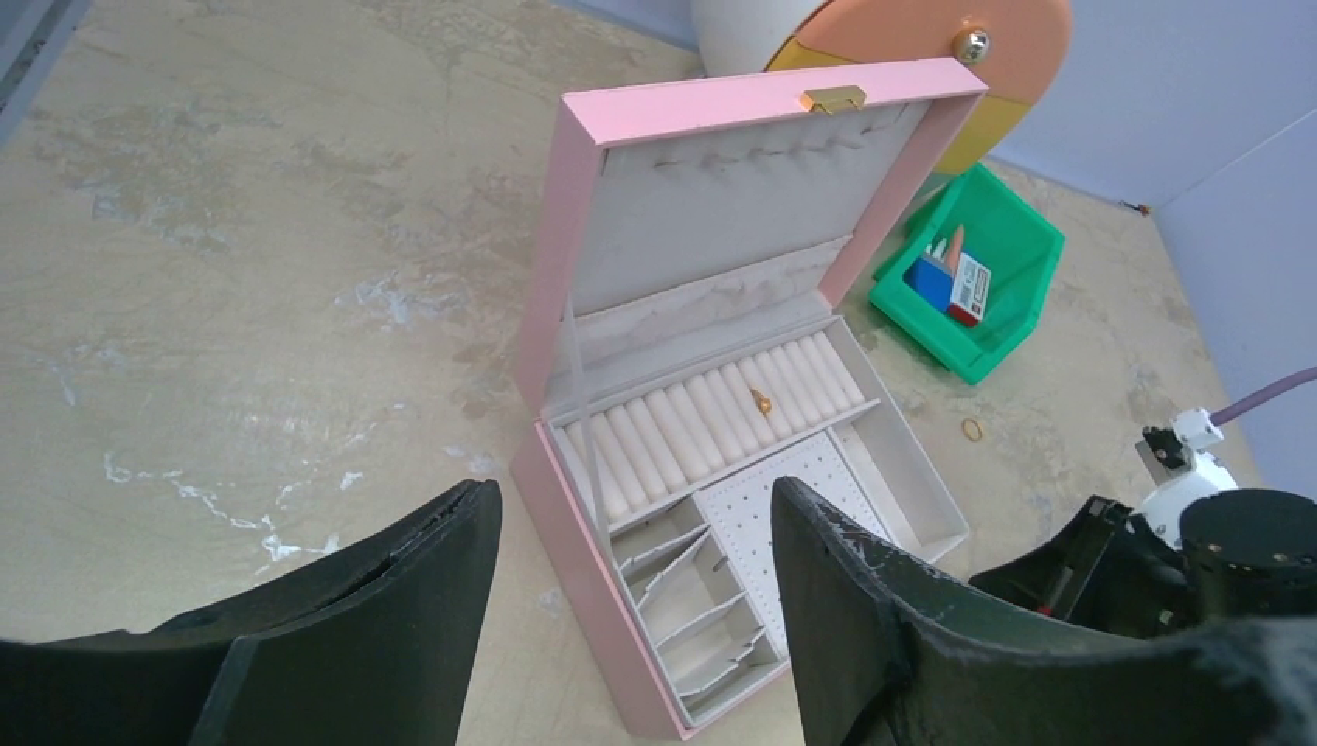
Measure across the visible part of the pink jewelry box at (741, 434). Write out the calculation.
Physical size: about 28.1 cm
Opposite edges: (730, 706), (757, 74)
Apparent size = sqrt((757 - 730)^2 + (706 - 74)^2) = 633 px
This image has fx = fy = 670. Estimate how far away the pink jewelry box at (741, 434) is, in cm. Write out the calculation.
Distance = focal length * physical size / apparent size = 670 * 28.1 / 633 = 29.7 cm
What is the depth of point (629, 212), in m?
0.279
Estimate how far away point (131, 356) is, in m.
0.357
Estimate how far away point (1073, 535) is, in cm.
42.1
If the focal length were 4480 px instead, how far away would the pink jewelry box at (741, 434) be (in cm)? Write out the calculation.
Distance = focal length * physical size / apparent size = 4480 * 28.1 / 633 = 198.9 cm
